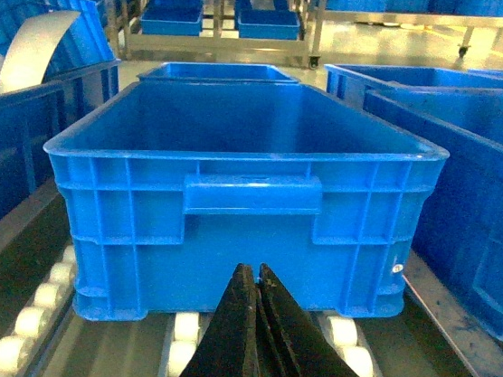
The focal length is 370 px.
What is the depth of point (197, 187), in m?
0.27
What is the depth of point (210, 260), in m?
0.31
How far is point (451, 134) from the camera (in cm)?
37.8
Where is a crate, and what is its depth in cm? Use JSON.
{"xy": [188, 181], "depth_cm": 26.7}
